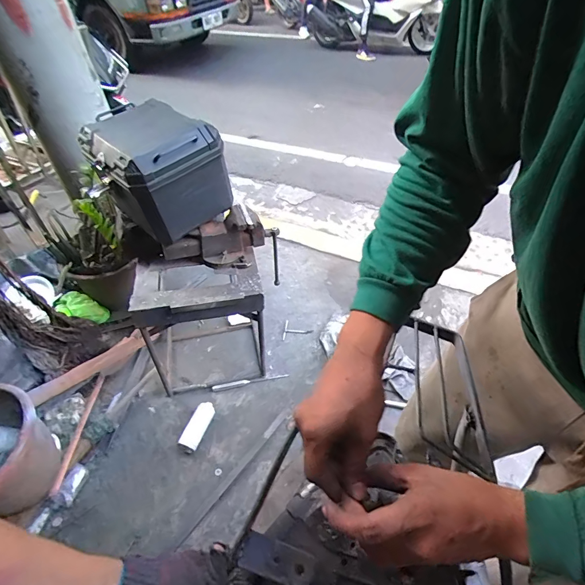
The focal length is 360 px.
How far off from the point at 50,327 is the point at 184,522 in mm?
859

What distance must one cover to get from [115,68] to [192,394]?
7.105 feet

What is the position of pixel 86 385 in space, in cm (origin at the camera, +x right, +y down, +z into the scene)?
(-78.9, 35.8, 139.4)

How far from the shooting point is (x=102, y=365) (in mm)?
1438

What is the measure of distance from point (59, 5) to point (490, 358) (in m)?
1.556

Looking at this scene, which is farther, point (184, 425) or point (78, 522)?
point (184, 425)

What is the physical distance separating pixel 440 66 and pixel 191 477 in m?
1.289

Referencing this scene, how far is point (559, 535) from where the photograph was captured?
27.9cm

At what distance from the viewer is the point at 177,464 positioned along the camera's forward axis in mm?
1223

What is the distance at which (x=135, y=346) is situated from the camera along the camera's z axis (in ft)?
5.005

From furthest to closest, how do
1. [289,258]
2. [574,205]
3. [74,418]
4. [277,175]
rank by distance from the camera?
[277,175], [289,258], [74,418], [574,205]

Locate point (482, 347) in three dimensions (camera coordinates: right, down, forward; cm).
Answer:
(28.6, 8.4, 54.9)

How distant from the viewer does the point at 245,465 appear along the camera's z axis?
1.194 metres

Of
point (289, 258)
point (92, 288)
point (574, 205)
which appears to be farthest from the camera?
point (289, 258)

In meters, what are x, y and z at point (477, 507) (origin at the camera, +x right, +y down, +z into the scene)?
(0.154, 0.179, 0.303)

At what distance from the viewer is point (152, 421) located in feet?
4.350

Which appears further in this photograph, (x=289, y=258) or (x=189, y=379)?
(x=289, y=258)

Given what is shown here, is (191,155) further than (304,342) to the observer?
No

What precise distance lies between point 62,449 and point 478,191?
1.432m

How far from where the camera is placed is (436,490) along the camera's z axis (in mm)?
307

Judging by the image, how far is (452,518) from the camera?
29.1 centimetres

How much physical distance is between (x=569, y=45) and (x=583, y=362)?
237 mm

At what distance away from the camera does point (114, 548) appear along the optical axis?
105.2cm
